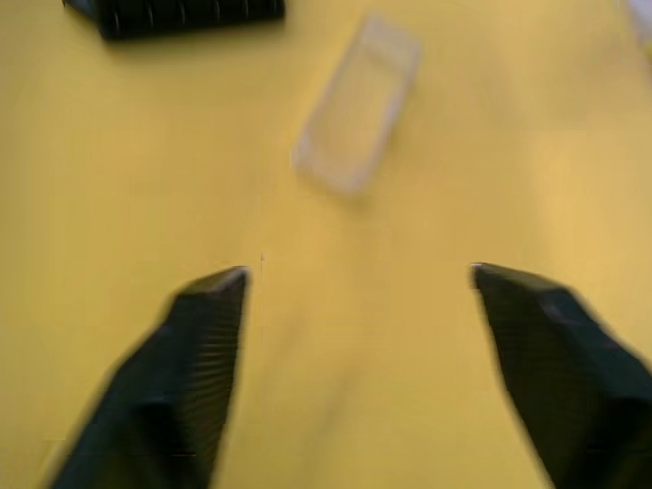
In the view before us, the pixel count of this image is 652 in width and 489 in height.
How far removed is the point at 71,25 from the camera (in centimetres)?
18.0

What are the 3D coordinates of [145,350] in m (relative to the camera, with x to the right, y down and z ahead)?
(-0.029, 0.017, 0.064)

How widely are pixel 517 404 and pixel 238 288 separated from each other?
0.215ft

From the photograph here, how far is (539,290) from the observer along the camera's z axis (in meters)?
0.073

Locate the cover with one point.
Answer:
(357, 105)

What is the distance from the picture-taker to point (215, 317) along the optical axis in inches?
2.90

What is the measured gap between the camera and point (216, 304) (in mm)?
76

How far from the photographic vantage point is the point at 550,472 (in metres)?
0.070

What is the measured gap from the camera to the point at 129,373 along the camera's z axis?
0.062 m

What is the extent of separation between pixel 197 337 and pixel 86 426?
20 mm

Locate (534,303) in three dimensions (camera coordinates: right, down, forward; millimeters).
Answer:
(39, 11, 72)

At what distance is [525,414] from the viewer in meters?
0.077

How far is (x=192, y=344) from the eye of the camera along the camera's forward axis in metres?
0.064

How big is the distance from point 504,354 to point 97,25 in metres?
0.202
